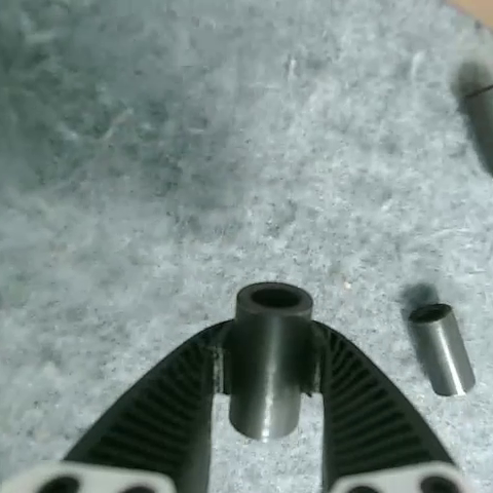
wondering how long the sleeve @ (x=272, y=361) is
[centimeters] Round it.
4cm
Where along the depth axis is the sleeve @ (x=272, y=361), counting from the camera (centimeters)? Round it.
11cm
